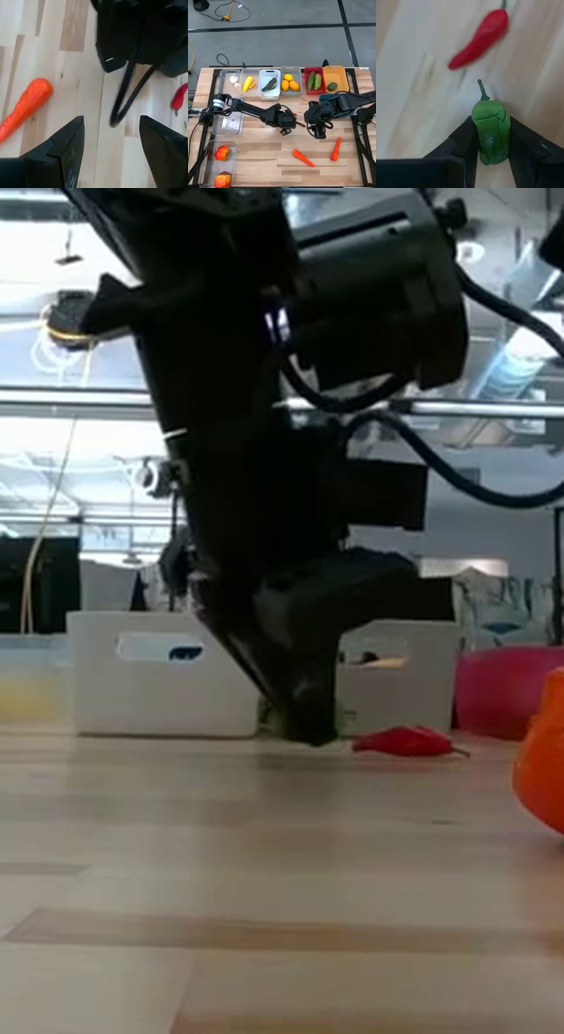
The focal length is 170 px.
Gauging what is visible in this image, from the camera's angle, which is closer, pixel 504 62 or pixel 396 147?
pixel 504 62

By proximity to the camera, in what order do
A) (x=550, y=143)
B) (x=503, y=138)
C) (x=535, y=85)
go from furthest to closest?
1. (x=535, y=85)
2. (x=503, y=138)
3. (x=550, y=143)

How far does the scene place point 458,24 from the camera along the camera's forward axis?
0.130 m

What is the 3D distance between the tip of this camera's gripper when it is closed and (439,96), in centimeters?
4.7

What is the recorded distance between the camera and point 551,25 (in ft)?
0.360

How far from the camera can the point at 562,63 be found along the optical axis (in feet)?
0.349

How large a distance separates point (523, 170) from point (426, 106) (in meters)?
0.086

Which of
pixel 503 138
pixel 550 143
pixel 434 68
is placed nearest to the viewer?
pixel 550 143

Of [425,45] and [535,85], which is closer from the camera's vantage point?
[535,85]

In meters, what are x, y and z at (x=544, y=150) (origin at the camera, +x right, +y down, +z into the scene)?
(0.028, 0.021, 0.063)

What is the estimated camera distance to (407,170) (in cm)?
3.6

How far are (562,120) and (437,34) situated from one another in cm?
11.0

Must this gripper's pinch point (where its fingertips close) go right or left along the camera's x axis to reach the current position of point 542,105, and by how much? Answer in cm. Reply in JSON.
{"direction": "right", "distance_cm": 3.3}

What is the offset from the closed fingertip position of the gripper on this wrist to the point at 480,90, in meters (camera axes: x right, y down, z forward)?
(-0.006, -0.023, 0.012)

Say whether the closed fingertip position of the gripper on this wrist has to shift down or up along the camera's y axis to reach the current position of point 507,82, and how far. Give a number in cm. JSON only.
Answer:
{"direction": "up", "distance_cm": 2.8}

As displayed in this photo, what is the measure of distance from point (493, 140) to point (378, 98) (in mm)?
110

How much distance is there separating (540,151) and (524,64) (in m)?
0.067

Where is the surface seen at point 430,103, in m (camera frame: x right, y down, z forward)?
(-0.030, 0.007, 0.132)

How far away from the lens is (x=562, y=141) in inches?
4.06

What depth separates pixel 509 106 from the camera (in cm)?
11.4

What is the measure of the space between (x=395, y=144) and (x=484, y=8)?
12.8cm

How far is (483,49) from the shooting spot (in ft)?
0.390

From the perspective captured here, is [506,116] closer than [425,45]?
Yes

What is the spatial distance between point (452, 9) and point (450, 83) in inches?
2.29

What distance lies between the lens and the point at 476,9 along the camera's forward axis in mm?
126

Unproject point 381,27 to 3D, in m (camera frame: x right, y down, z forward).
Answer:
(-0.078, -0.058, 0.152)

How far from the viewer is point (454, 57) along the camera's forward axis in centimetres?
12.5
